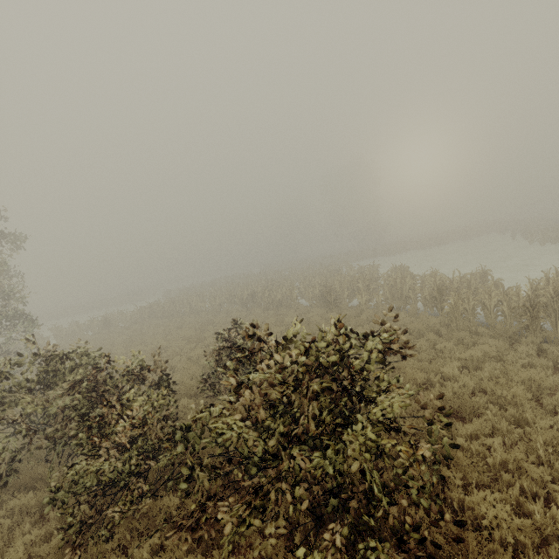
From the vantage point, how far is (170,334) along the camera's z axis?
19.8m

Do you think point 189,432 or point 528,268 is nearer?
point 189,432

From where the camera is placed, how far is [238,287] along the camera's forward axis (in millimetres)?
30766

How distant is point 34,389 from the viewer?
7.15 m

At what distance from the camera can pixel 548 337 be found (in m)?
8.73

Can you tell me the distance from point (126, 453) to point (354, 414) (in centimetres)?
427

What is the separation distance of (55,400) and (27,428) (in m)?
0.64

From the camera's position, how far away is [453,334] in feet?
34.1

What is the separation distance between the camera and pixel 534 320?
899 centimetres

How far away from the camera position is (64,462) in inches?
313

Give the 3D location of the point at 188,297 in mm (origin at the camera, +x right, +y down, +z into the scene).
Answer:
(-9297, 1824, 28469)

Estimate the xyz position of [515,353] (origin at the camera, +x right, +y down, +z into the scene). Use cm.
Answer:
(713, 223, 843)

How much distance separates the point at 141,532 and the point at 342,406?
15.2 ft

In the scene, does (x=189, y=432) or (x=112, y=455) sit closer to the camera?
(x=189, y=432)

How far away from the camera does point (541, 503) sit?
4.31 metres

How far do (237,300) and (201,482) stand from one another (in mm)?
20607

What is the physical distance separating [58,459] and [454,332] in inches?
538

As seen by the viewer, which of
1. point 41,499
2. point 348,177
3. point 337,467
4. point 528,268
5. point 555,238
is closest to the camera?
point 337,467

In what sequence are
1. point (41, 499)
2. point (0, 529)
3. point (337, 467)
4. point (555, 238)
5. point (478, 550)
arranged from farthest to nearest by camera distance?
point (555, 238), point (41, 499), point (0, 529), point (478, 550), point (337, 467)

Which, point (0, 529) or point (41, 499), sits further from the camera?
point (41, 499)
